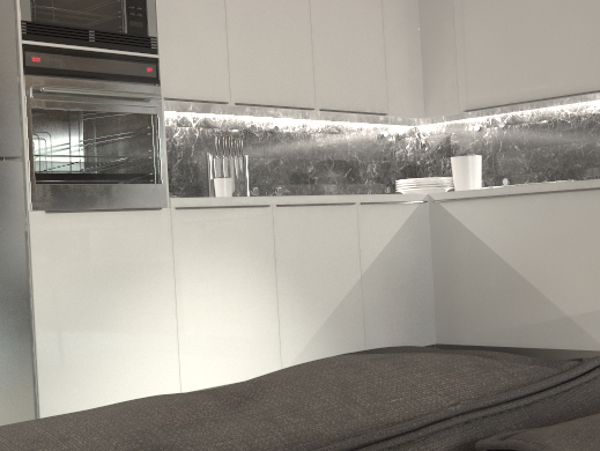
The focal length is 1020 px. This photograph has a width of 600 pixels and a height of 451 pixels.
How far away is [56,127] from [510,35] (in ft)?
9.25

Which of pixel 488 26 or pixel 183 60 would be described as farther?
pixel 488 26

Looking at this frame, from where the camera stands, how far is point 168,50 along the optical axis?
4766 mm

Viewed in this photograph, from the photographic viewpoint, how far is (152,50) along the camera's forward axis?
14.4ft

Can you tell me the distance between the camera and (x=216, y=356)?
456 cm

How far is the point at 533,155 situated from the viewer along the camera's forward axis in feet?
19.7

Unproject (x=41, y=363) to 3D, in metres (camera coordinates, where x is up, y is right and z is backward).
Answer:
(-0.53, -1.00, -3.93)

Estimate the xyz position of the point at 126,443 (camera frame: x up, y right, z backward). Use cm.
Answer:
(-14, -11, -64)

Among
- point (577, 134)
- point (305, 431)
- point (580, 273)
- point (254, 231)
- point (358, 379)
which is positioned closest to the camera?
point (305, 431)

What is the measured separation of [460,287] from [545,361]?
15.7ft

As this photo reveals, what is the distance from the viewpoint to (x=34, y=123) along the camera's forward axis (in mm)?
3969

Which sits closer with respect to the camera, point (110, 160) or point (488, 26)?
point (110, 160)

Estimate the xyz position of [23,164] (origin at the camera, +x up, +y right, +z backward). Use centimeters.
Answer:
(23, -107, -394)

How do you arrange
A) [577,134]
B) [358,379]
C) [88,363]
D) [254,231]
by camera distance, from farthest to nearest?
1. [577,134]
2. [254,231]
3. [88,363]
4. [358,379]

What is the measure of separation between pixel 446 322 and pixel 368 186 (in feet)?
3.47

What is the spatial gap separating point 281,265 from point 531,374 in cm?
406

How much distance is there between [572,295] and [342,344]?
1184 mm

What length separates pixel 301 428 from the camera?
0.69 metres

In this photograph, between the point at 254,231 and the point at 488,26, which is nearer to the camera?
the point at 254,231

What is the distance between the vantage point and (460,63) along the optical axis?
596 centimetres

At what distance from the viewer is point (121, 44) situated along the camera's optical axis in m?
4.29

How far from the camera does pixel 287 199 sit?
4924 mm

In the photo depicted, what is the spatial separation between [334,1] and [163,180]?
1.79 m
